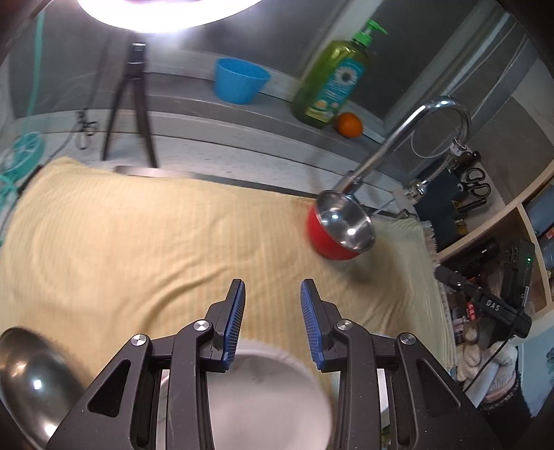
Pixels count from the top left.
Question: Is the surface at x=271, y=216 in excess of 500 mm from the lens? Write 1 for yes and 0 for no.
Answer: 0

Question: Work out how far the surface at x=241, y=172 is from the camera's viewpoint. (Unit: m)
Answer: 0.389 m

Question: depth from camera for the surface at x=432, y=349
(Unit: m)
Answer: 0.329 m

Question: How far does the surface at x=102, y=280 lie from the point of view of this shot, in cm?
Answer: 17.2 cm

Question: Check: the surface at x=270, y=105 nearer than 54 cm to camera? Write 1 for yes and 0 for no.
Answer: 1

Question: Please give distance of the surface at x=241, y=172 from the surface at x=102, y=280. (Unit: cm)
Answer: 29.9 cm

